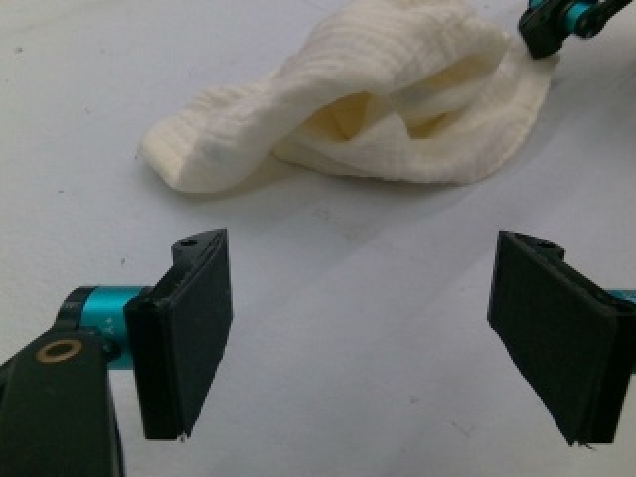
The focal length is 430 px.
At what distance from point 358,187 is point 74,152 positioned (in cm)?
15.1

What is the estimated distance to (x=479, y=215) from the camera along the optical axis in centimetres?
20.2

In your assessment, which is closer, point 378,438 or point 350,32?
point 378,438

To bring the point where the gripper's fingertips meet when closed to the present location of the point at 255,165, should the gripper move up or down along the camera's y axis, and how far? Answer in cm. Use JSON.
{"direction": "up", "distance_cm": 4.0}

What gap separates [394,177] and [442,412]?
0.110m

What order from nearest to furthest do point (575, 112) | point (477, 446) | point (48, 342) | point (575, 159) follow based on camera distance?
point (48, 342) → point (477, 446) → point (575, 159) → point (575, 112)

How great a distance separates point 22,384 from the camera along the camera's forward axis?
0.188 ft

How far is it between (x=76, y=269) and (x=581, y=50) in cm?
35.3

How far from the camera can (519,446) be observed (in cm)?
13.5

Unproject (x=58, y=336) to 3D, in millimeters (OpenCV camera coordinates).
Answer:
(-41, 16, 68)

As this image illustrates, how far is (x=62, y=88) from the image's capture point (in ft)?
0.869

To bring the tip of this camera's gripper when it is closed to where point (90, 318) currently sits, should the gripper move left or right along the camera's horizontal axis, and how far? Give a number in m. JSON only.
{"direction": "left", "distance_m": 0.050}

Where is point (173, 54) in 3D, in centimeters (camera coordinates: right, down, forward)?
(-9.8, -12.6, 29.3)

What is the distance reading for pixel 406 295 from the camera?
0.171 m

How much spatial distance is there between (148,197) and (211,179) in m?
0.034

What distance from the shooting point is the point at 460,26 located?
7.62 inches

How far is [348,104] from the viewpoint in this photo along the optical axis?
19.4 cm

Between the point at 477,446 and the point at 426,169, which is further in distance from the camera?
the point at 426,169

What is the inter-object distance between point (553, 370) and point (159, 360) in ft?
0.232

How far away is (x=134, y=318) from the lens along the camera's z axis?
68 millimetres

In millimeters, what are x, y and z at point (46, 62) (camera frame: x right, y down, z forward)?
(-181, -118, 285)

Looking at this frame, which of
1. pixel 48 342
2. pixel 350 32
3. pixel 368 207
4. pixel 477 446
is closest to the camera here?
pixel 48 342

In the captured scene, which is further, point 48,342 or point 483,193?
point 483,193

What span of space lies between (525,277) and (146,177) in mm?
183

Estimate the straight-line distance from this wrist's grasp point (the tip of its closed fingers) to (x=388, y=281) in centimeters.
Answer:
6.7

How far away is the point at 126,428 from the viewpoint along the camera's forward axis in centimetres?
13.6

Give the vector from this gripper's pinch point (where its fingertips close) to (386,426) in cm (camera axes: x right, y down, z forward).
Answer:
(1.1, 5.4, 2.6)
